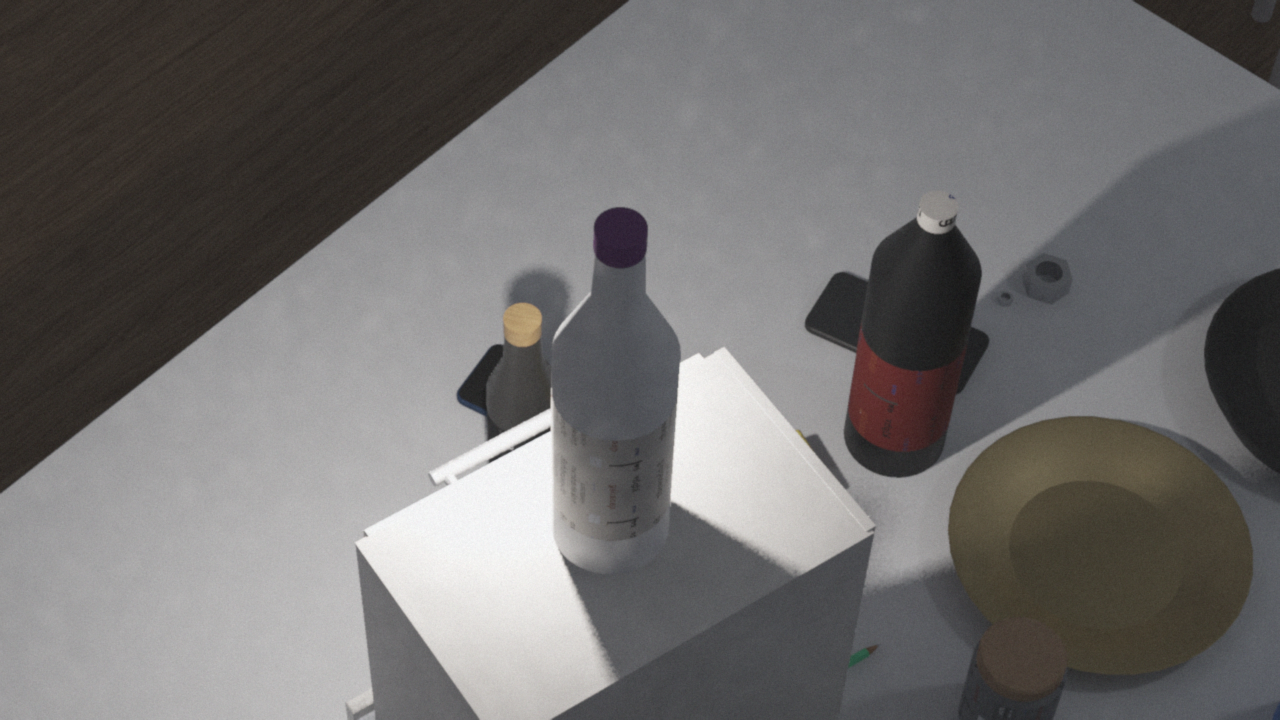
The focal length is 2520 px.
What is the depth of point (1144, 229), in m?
2.335
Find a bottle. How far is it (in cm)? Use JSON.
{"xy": [614, 410], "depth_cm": 146.0}
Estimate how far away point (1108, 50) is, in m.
2.468
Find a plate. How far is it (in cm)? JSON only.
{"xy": [1102, 542], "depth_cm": 212.5}
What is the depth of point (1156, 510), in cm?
214.6
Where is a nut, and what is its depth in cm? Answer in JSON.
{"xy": [1049, 269], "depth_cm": 229.2}
